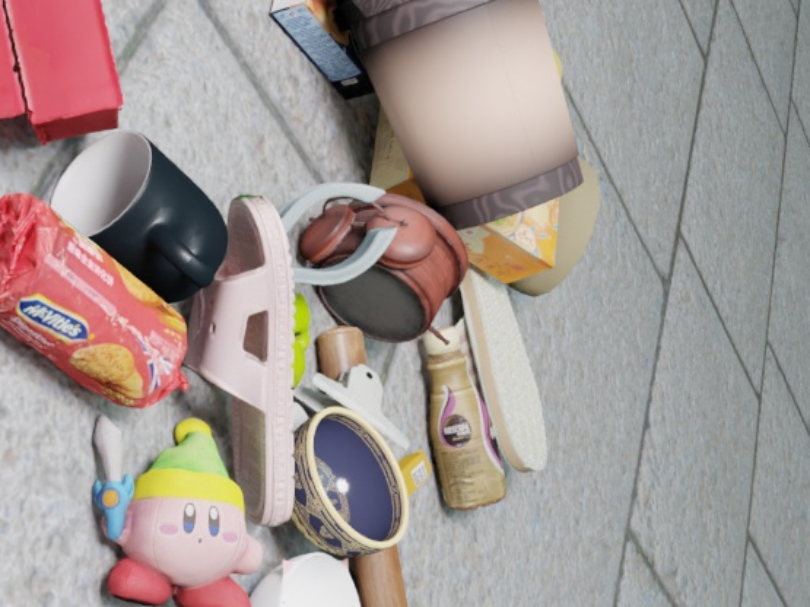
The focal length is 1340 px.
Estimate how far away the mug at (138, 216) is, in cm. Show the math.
Edge pixels: (76, 156), (216, 274)
Physical span across the line of sight ≈ 12.0 cm
Span in the image = sqrt((216 - 76)^2 + (274 - 156)^2) = 183 px
Depth = focal length * physical span / span in the image = 1340 * 12.0 / 183 = 87.9 cm
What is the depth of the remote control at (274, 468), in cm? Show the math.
Edge pixels: (291, 392), (290, 518)
Physical span across the line of sight ≈ 9.7 cm
Span in the image = sqrt((291 - 290)^2 + (518 - 392)^2) = 126 px
Depth = focal length * physical span / span in the image = 1340 * 9.7 / 126 = 103.2 cm
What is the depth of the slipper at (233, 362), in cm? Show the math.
Edge pixels: (249, 196), (249, 522)
Physical span across the line of sight ≈ 22.9 cm
Span in the image = 522 - 196 = 326 px
Depth = focal length * physical span / span in the image = 1340 * 22.9 / 326 = 94.1 cm
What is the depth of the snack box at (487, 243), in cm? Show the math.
Edge pixels: (371, 165), (555, 254)
Physical span across the line of sight ≈ 19.5 cm
Span in the image = sqrt((555 - 371)^2 + (254 - 165)^2) = 204 px
Depth = focal length * physical span / span in the image = 1340 * 19.5 / 204 = 128.1 cm
